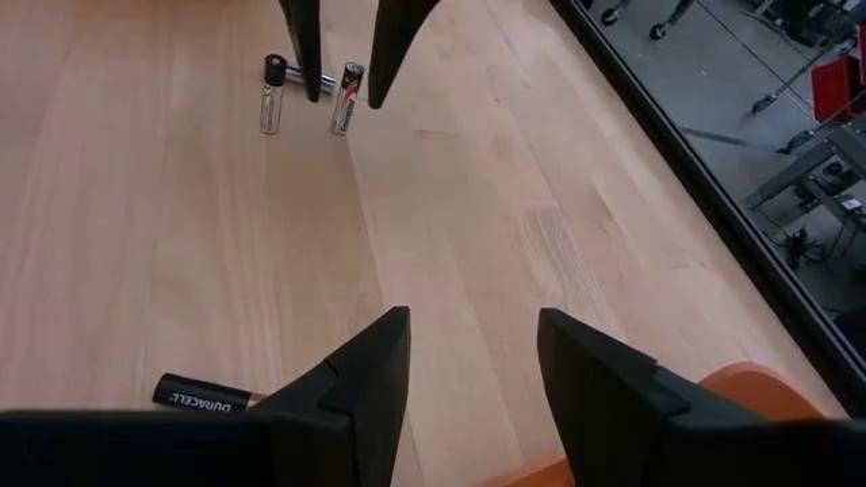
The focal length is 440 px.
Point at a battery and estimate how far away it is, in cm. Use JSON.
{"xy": [353, 73], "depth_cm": 22.2}
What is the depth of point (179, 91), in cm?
22.5
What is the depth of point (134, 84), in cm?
21.7
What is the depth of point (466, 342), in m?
0.199
